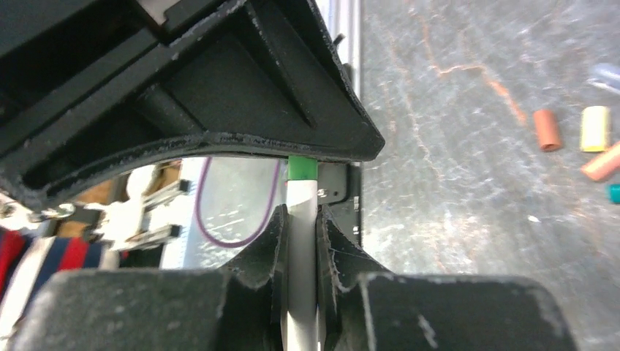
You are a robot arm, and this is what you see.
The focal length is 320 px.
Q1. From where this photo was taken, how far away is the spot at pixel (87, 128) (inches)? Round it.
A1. Close to 3 in.

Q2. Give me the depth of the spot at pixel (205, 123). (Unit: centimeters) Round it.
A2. The camera is 9 cm from the spot at pixel (205, 123).

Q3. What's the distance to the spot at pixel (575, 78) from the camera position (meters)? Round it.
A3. 0.24 m.

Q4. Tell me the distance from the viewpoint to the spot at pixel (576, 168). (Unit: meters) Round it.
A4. Estimated at 0.23 m.

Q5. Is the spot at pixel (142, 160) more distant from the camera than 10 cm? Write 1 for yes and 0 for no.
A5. 0

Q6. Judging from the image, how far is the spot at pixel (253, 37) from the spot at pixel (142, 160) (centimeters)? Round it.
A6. Somewhere around 5 cm.

